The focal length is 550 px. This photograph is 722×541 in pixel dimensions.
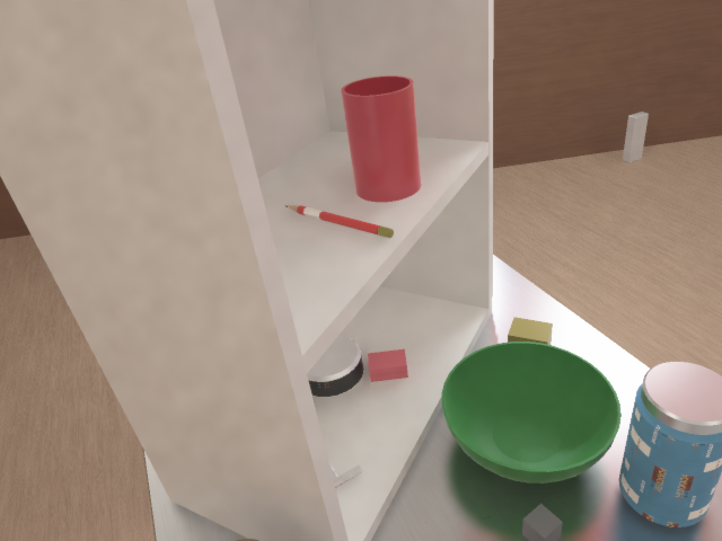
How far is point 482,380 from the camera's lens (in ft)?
2.120

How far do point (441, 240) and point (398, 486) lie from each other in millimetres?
328

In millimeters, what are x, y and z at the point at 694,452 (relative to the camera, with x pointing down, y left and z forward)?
(148, -270, 437)

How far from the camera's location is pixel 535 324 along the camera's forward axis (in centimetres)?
70.1

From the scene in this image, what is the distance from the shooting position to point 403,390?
26.24 inches

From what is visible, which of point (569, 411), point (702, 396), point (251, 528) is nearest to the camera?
point (702, 396)

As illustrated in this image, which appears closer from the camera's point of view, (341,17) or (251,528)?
(251,528)

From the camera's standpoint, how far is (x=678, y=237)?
7.810 ft

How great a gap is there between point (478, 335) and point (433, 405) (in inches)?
5.98

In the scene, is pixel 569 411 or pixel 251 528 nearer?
pixel 251 528

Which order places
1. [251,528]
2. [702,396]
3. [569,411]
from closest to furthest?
[702,396]
[251,528]
[569,411]

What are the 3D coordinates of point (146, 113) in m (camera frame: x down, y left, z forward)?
(-0.081, 0.110, 0.288)

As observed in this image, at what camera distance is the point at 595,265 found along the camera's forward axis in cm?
228.6

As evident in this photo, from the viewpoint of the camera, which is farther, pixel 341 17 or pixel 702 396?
pixel 341 17

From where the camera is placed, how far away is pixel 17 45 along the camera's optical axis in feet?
1.014

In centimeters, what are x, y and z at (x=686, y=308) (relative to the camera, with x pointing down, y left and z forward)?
(13.9, -120.1, 198.8)

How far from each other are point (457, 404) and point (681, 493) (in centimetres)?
23.0

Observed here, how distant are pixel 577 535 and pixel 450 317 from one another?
33.1 centimetres

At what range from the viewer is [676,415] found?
432 mm

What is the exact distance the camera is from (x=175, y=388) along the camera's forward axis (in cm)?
44.6

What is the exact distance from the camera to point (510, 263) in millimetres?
2382

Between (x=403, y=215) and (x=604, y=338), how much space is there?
375 mm

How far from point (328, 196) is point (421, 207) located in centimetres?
10.3
